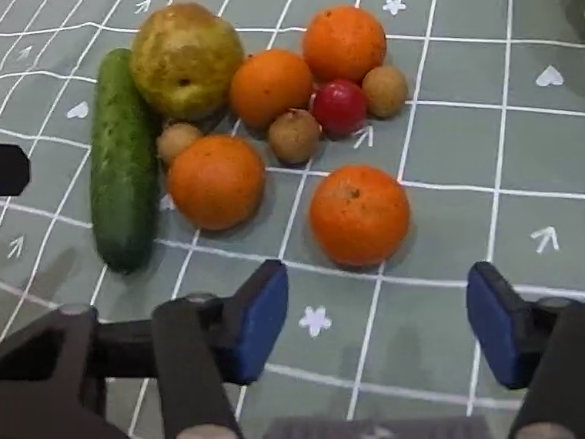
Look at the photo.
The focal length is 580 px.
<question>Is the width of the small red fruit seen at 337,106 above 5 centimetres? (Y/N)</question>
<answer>N</answer>
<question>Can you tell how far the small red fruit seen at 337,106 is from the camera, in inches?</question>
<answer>11.2 inches</answer>
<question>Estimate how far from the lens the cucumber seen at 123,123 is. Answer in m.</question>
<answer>0.282 metres</answer>
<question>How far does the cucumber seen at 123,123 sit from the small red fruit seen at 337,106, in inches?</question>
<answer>4.5 inches</answer>
